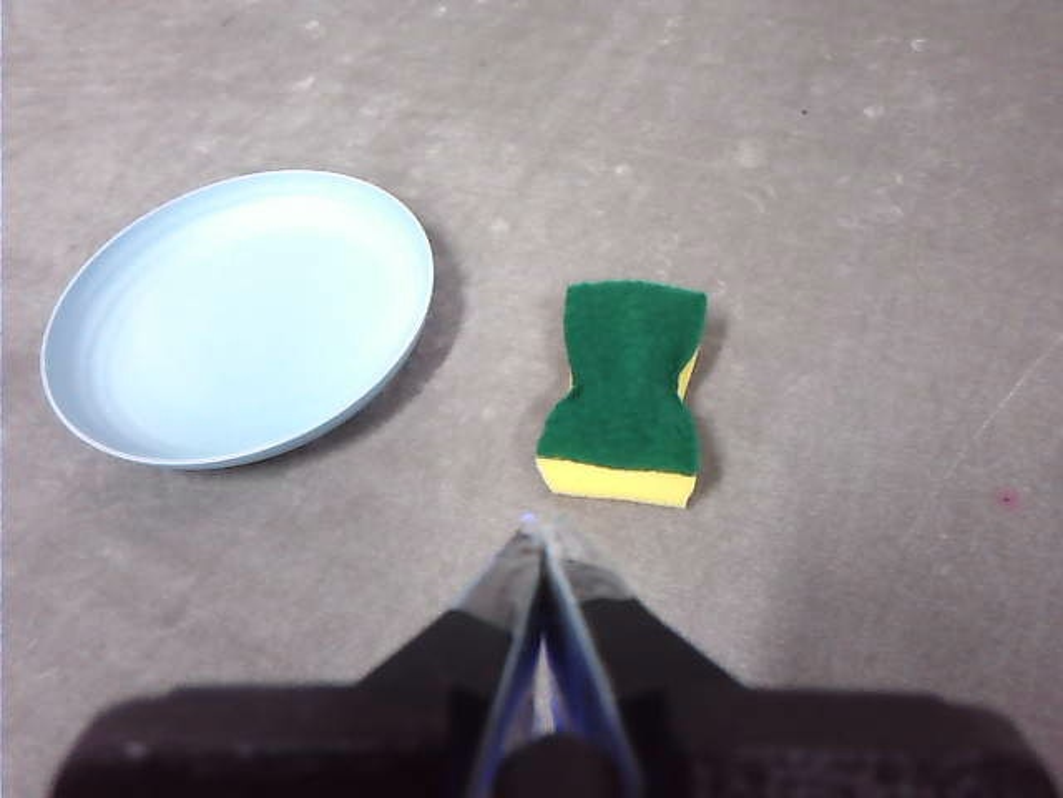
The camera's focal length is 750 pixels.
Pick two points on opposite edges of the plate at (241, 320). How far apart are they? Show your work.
Actual span ≈ 19.6 cm
Edges: (48, 397), (429, 245)
Span in the image = √((429 − 48)² + (397 − 245)²) = 410 px
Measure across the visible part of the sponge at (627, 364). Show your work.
Actual span ≈ 10.2 cm
Edges: (613, 498), (637, 281)
Span in the image = √((637 − 613)² + (498 − 281)²) = 218 px
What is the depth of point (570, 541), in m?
0.323
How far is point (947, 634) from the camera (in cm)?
28.6
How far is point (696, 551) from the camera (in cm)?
31.5
